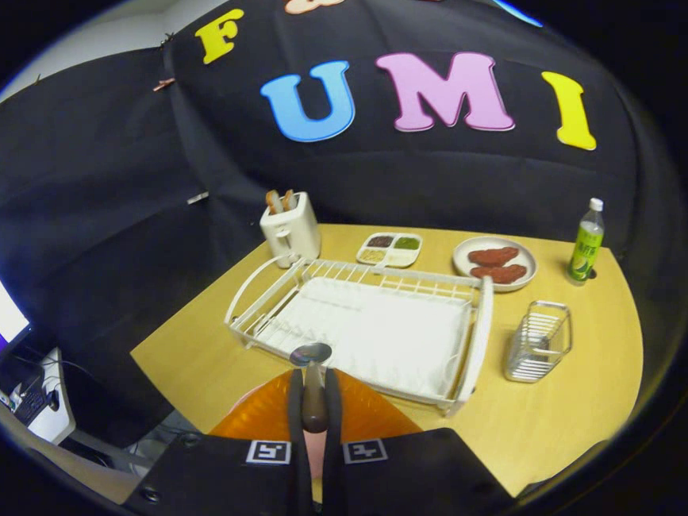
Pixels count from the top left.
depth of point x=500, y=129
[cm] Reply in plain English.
The z-distance from the camera to point x=500, y=129 is 52.6 centimeters.
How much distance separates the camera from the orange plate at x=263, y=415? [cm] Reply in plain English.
The orange plate at x=263, y=415 appears at a camera distance of 8.2 centimeters.
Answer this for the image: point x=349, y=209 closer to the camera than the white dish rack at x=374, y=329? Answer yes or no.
no
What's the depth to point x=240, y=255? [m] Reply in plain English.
From the viewpoint of this photo, point x=240, y=255 is 1.097 meters away.
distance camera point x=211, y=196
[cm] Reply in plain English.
The camera is separated from point x=211, y=196 by 97.1 centimeters.
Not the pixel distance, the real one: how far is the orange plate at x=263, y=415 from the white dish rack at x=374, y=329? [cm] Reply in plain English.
Taking depth into account, the orange plate at x=263, y=415 and the white dish rack at x=374, y=329 are 35.5 centimeters apart.
